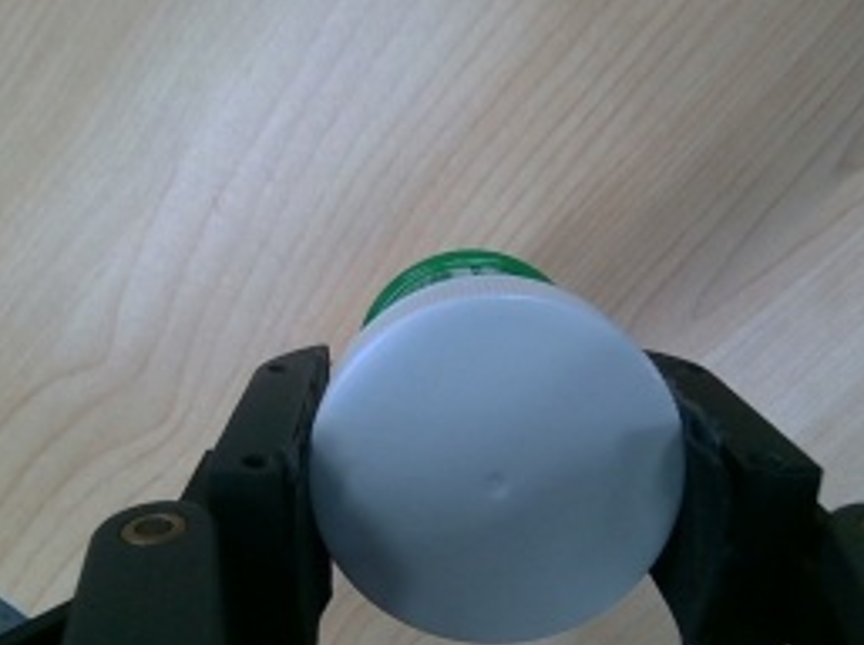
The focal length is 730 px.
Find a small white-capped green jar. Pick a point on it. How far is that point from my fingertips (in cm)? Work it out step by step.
Where the fingertips would meet: at (465, 445), depth ~ 11.4 cm
Small white-capped green jar: at (499, 455), depth ~ 8.4 cm
Ahead = object depth - fingertip depth = 8.4 - 11.4 = -3.0 cm
Right of the fingertips ~ 0.1 cm
Down from the fingertips ~ -0.1 cm
Total distance = sqrt(ahead**2 + right**2 + down**2) = sqrt((-3.0)**2 + 0.1**2 + (-0.1)**2) = 3.0 cm
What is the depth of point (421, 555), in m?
0.088
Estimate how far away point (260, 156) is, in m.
0.193
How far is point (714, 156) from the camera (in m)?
0.185
